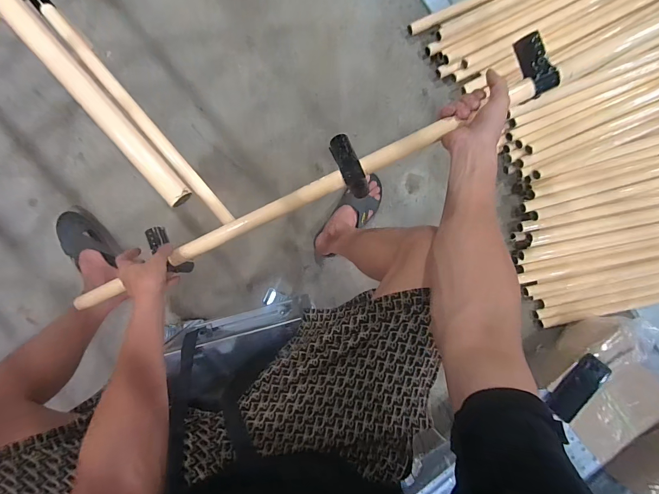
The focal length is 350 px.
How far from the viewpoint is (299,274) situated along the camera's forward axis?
95.0 centimetres

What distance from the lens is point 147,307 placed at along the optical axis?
478 millimetres

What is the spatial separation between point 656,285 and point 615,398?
1.063 feet

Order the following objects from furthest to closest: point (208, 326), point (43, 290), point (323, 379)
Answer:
point (43, 290) → point (208, 326) → point (323, 379)

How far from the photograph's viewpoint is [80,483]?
1.041 feet

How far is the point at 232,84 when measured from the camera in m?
0.908

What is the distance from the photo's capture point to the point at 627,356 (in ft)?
2.891

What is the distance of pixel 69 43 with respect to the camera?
67.6 cm

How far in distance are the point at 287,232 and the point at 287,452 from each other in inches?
22.58

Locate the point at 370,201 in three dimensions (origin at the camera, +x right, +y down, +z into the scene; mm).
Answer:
(105, -118, 921)

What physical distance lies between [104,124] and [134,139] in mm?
33

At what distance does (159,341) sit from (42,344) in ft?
0.999

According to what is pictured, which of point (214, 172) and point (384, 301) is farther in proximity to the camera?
point (214, 172)

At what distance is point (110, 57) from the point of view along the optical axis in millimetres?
892

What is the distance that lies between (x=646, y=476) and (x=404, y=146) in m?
1.064

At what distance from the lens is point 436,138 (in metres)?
0.521

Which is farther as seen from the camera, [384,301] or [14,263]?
[14,263]

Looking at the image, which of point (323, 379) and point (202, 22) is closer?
point (323, 379)

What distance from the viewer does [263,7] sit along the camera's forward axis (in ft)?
3.074

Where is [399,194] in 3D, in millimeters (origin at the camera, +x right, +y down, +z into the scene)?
(187, -139, 958)

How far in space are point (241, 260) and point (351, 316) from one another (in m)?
0.511

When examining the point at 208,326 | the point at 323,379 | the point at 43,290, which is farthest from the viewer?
the point at 43,290

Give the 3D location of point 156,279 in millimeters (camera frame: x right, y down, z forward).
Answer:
(-265, 50, 518)
